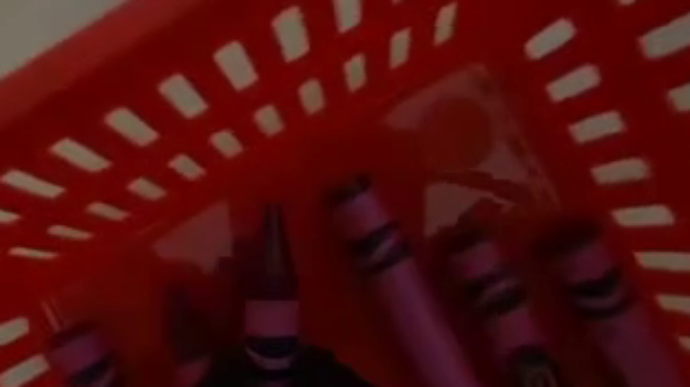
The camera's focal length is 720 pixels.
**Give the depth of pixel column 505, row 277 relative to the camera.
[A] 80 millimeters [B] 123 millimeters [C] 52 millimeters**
B

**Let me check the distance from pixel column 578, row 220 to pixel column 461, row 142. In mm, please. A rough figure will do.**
22 millimeters.

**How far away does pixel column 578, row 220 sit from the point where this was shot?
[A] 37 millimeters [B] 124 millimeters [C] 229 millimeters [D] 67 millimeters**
B

